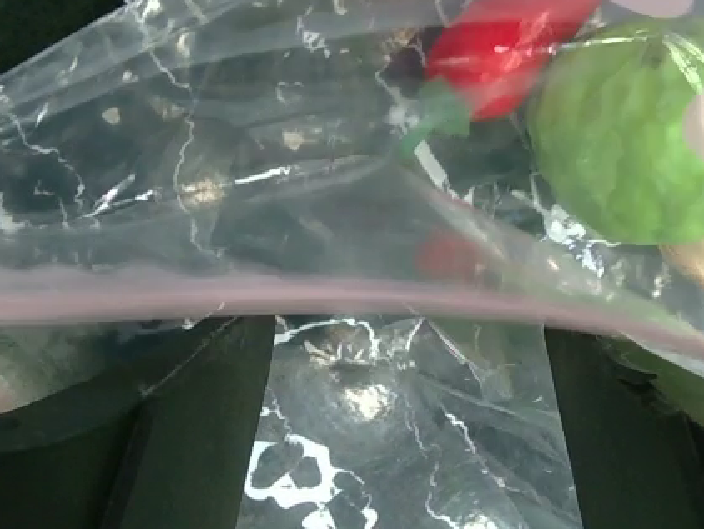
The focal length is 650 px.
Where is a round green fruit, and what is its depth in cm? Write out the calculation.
Location: (666, 120)
Edges: (661, 20), (669, 243)
Size in pixels = sqrt((669 - 661)^2 + (243 - 20)^2) = 223 px
Actual size: about 6.9 cm
Depth = focal length * actual size / size in pixels = 650 * 6.9 / 223 = 20.1 cm
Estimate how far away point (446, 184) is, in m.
0.209
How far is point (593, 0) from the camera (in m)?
0.194
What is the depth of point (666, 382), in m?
0.097
